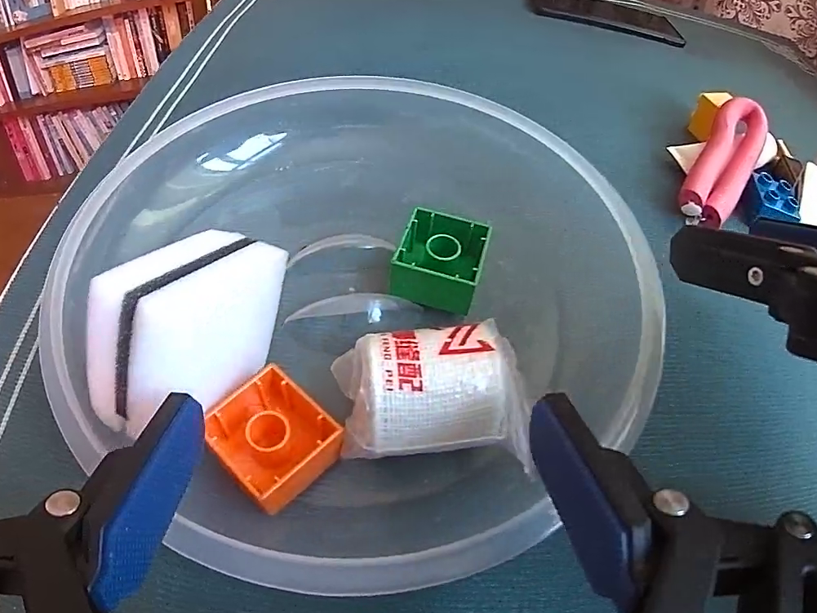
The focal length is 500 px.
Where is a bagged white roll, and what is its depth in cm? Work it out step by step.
Location: (432, 388)
Edge pixels: (350, 414), (524, 394)
Size in the image = √((524 − 350)² + (414 − 394)²) = 175 px
Physical size ≈ 4.9 cm
Distance = focal length × physical size / size in the image = 500 × 4.9 / 175 = 14.0 cm
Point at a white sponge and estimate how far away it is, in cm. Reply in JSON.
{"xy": [182, 318], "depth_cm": 12.5}
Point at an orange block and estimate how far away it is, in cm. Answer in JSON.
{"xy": [268, 432], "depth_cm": 13.8}
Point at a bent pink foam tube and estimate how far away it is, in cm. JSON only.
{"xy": [717, 178], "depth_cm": 22.4}
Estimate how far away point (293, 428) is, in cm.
13.9
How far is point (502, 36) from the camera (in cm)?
37.7
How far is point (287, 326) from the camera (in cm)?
18.2
